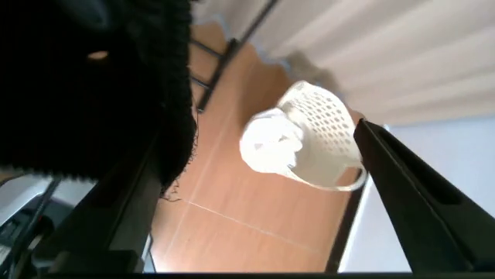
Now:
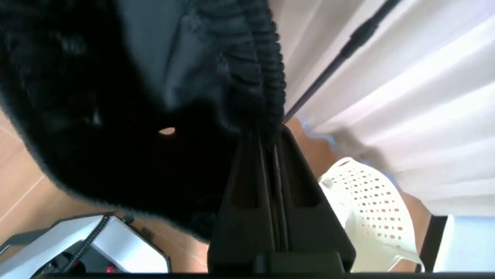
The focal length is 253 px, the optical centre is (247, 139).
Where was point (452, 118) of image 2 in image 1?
[398, 34]
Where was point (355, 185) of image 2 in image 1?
[309, 107]
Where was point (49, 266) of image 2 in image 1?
[10, 224]
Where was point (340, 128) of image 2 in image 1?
[294, 52]
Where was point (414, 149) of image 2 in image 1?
[362, 68]
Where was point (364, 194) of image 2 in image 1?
[317, 114]
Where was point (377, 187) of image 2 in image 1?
[328, 106]
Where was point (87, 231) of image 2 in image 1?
[43, 185]
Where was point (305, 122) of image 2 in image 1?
[259, 48]
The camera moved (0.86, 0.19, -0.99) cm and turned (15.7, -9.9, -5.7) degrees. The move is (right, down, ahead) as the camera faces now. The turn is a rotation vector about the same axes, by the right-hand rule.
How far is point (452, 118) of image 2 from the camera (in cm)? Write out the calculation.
Match in image 1: (398, 34)
Lens distortion: small
Corrected for the turn = (398, 34) rotated by (-15.7, 9.9, 5.7) degrees = (458, 119)
Disparity in x = 458 - 452 = 6 px, too small to triangulate
Depth by eye ≈ 77.0 cm
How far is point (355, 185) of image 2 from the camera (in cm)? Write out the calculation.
Match in image 1: (309, 107)
Lens distortion: small
Corrected for the turn = (309, 107) rotated by (-15.7, 9.9, 5.7) degrees = (358, 186)
Disparity in x = 358 - 355 = 3 px, too small to triangulate
Depth by eye ≈ 110.6 cm
